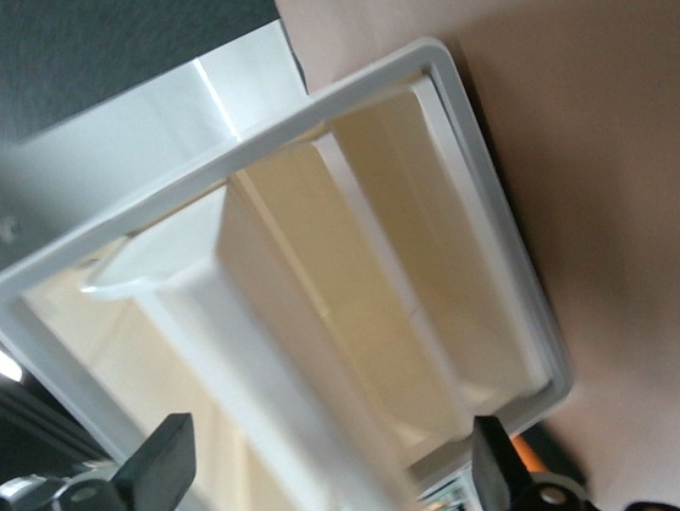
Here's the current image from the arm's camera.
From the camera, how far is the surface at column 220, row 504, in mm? It's 334 millimetres away.
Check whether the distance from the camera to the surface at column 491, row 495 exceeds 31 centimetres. nope
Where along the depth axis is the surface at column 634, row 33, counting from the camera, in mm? It's roughly 159 millimetres from the lens.
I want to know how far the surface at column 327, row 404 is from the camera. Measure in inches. 8.2 inches or so.
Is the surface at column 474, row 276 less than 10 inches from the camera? nope
